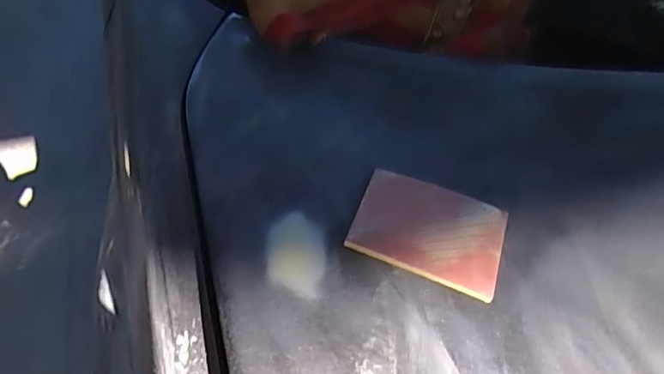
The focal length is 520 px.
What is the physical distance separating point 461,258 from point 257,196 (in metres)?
0.151

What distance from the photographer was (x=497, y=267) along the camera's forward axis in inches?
13.89

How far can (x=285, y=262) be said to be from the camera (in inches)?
13.78

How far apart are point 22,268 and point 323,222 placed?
136.2 cm

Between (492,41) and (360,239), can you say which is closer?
(360,239)

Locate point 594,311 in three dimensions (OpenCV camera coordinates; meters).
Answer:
(0.172, 0.082, 0.343)

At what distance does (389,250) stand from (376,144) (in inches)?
3.74

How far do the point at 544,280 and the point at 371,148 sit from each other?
15.4 centimetres

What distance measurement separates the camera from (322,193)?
37.7 centimetres

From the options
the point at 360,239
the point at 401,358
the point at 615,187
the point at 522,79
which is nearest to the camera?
the point at 401,358

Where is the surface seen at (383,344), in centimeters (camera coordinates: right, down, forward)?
(3.1, 9.5, 31.5)

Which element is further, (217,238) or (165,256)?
(165,256)

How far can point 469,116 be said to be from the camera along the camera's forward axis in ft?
1.426

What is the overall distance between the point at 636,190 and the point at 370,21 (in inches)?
11.11

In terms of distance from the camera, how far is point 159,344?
0.383m

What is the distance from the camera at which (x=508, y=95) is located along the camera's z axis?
458 millimetres

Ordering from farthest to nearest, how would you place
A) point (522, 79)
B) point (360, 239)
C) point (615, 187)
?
point (522, 79) > point (615, 187) > point (360, 239)

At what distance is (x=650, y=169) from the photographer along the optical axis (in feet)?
1.355

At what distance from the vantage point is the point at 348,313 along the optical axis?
1.072 ft

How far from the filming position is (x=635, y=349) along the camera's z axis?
0.328 metres

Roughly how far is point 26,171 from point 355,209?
167.2cm

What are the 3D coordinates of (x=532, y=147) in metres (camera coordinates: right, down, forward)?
(0.163, -0.032, 0.425)

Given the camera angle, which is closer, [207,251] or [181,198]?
[207,251]
